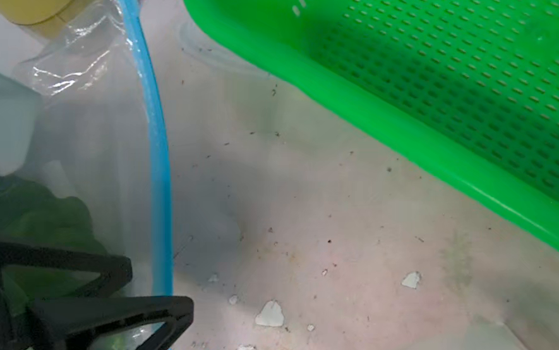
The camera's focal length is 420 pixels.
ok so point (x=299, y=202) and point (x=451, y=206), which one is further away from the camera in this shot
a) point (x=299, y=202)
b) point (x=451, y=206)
a
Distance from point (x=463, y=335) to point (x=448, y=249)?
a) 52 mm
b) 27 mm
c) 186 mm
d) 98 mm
a
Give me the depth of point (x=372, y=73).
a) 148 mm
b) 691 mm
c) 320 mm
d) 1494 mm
c
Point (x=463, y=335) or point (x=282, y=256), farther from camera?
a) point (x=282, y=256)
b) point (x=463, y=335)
a
